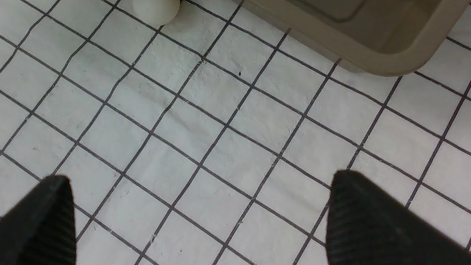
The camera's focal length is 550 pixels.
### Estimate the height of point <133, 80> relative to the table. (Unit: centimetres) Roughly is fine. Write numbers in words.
zero centimetres

